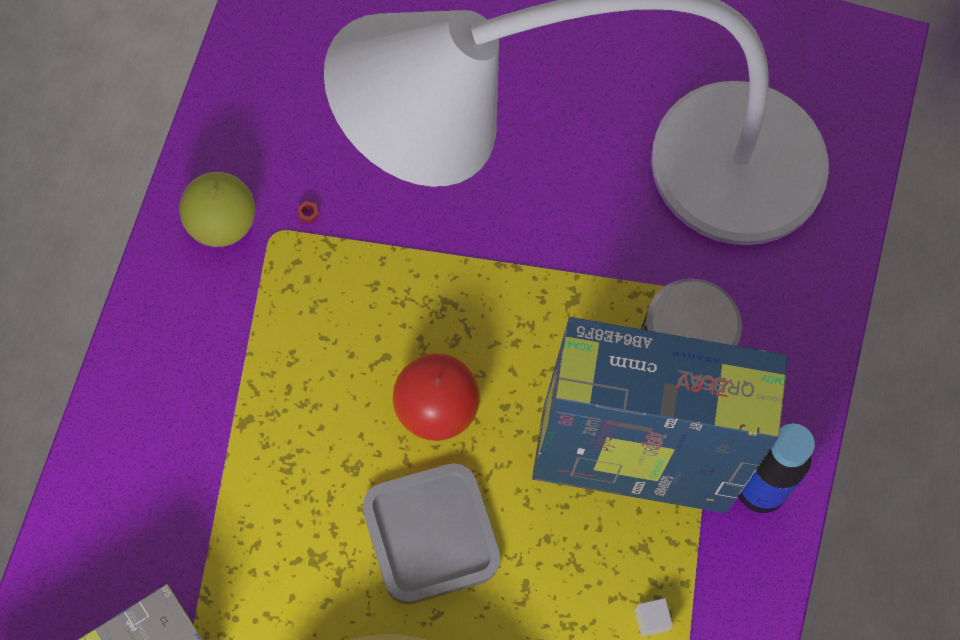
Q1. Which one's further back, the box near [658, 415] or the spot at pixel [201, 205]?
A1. the spot at pixel [201, 205]

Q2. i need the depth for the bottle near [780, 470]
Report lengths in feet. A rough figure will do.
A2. 5 ft

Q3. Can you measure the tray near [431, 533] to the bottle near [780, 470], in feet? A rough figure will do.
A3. 1 ft

